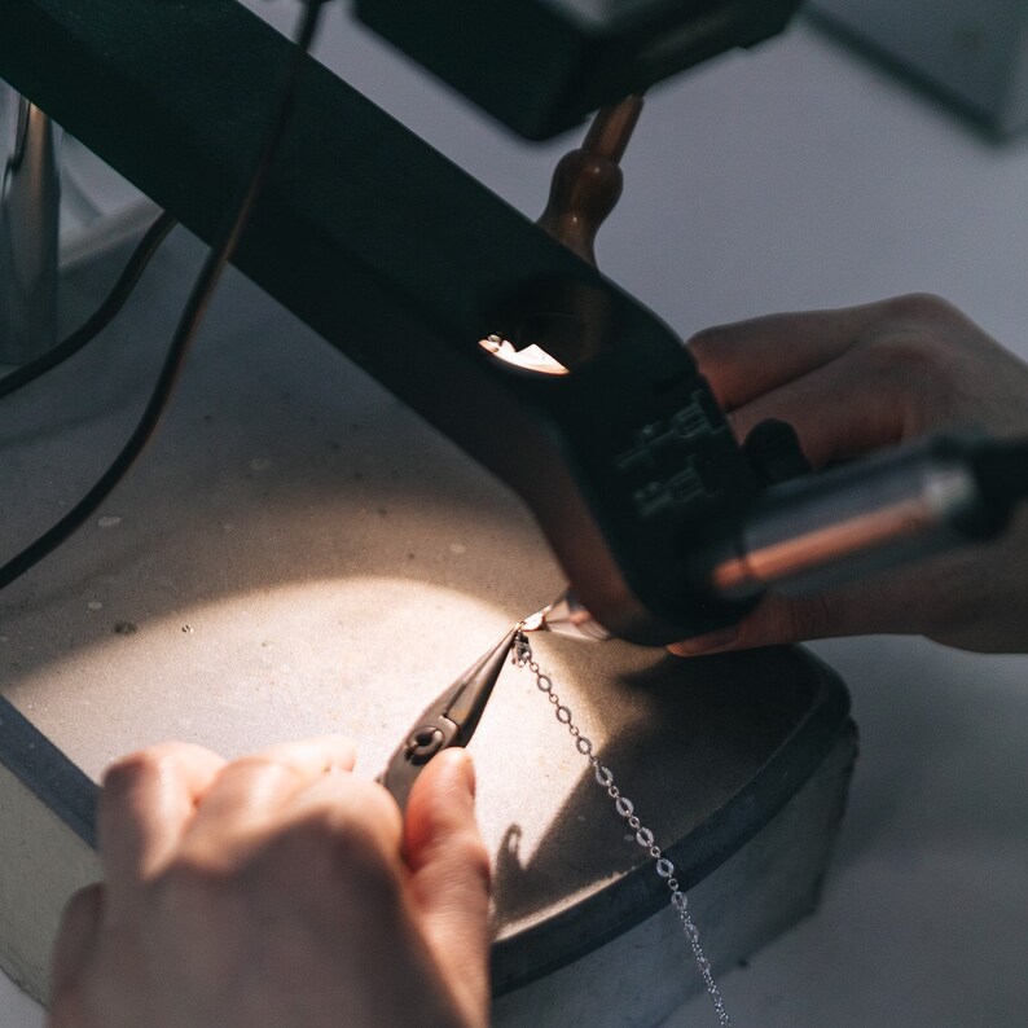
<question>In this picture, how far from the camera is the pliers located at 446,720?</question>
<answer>I'd estimate 576 millimeters.</answer>
